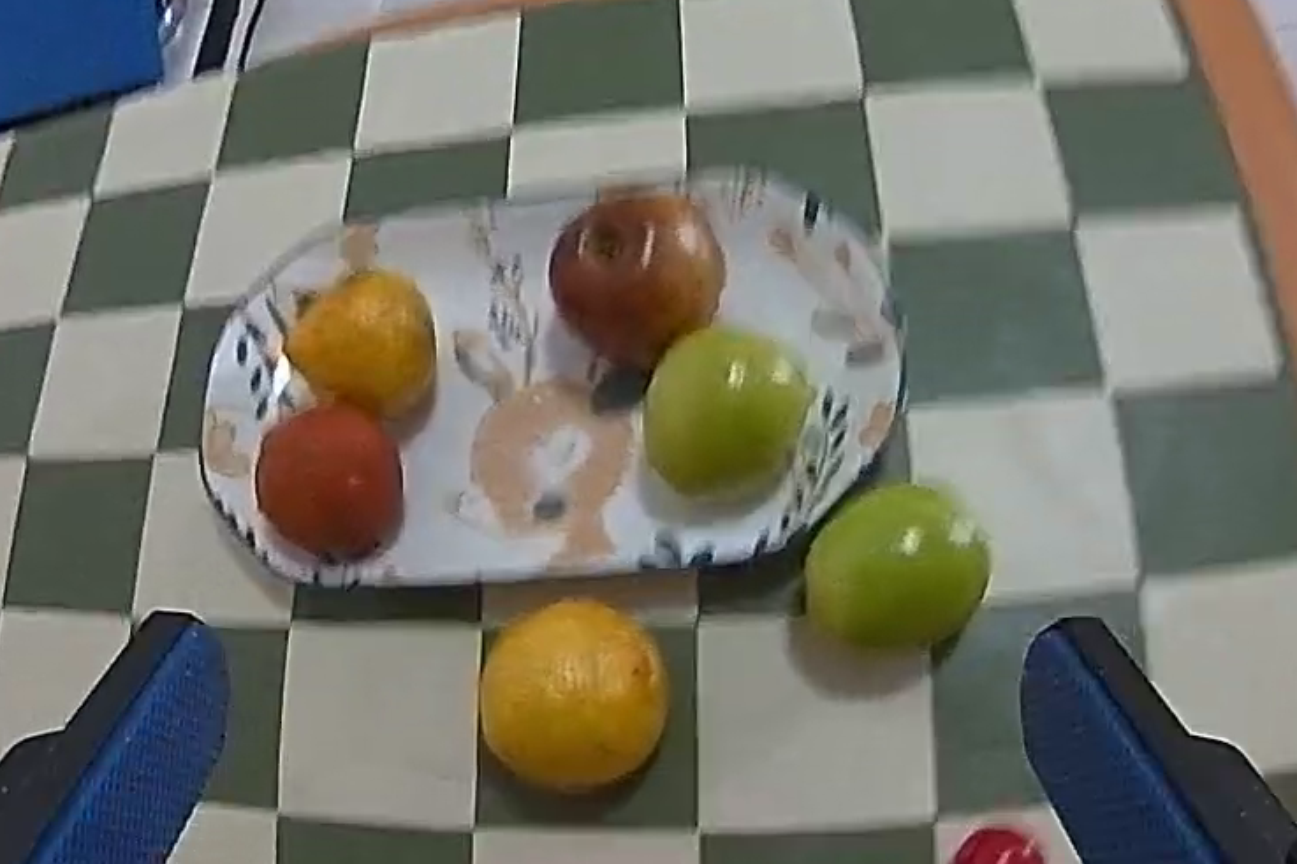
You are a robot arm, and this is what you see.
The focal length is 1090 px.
closest to cam between the green apple and the oval patterned plate?
[A] the oval patterned plate [B] the green apple
=> B
For a two-finger grasp, how wide is the yellow lemon?
[A] 10 centimeters [B] 6 centimeters
=> B
